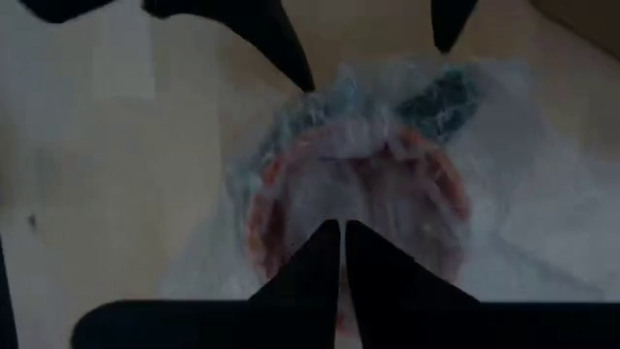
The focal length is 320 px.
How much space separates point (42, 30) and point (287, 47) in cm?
18.7

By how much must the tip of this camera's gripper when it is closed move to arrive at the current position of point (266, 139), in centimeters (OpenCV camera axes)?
(-4.0, -4.3, 10.0)

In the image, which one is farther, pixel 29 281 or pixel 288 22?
pixel 29 281

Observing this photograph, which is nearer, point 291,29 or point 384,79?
point 291,29

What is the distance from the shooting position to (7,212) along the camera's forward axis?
0.695ft

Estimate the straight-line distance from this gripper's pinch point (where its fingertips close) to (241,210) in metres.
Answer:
0.12

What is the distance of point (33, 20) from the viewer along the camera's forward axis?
0.20 meters

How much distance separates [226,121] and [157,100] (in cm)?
4.7

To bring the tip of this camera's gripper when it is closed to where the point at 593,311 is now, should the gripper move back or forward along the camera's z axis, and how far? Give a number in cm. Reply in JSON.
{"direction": "back", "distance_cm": 7.5}

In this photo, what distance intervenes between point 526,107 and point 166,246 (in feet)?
0.87

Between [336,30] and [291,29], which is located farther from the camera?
[336,30]

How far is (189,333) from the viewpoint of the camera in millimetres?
35

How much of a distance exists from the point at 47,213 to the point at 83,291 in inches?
2.33

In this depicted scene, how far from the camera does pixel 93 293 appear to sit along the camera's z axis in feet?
0.72

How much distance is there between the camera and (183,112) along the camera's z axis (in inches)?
8.10

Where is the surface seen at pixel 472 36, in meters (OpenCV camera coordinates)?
(0.106, -0.092, 0.205)

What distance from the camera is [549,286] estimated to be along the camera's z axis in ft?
0.76

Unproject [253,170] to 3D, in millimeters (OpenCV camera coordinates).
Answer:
(-39, -4, 212)

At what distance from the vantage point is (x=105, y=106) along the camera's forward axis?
20.4cm

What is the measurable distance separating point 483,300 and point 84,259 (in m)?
0.29

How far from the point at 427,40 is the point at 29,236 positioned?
300 mm

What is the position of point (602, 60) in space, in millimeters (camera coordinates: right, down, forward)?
(196, -78, 210)

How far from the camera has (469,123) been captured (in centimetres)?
21.3

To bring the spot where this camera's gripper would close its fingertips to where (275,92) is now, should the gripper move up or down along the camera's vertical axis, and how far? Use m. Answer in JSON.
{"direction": "up", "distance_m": 0.073}

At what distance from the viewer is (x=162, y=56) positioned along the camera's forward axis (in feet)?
0.66
